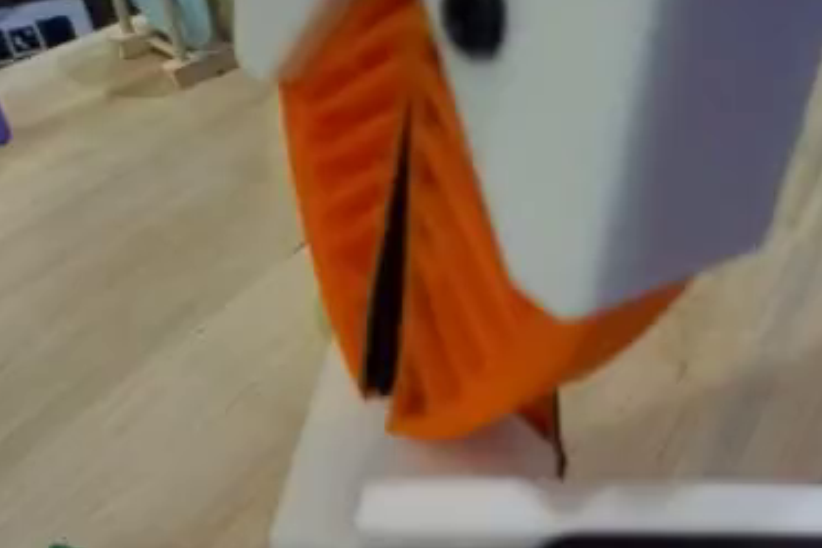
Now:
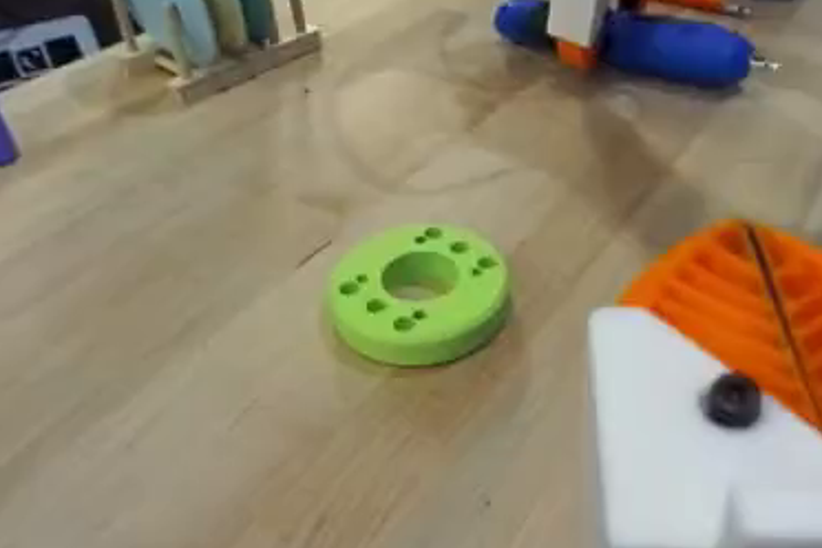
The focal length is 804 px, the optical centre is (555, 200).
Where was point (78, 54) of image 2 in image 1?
[71, 34]
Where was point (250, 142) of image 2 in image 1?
[246, 126]
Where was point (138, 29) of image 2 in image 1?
[133, 10]
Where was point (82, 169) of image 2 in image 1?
[76, 150]
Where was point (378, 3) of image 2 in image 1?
out of view
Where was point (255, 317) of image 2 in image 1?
[250, 301]
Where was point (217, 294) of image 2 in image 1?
[212, 279]
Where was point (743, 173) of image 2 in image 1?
hidden
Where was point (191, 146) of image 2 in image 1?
[186, 129]
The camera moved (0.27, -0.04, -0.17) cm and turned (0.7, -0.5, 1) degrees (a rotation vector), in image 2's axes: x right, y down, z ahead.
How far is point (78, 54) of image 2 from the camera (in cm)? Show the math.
Match in image 1: (71, 34)
Lens distortion: small
Corrected for the turn = (71, 34) rotated by (-0.7, 0.5, -1) degrees = (79, 53)
Parallax in x = 79 - 78 = 1 px, too small to triangulate
Estimated depth ~ 146.0 cm
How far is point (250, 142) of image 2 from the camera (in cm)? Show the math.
Match in image 1: (246, 126)
Lens distortion: small
Corrected for the turn = (246, 126) rotated by (-0.7, 0.5, -1) degrees = (253, 141)
Parallax in x = 253 - 250 = 3 px, too small to triangulate
Estimated depth ~ 53.4 cm
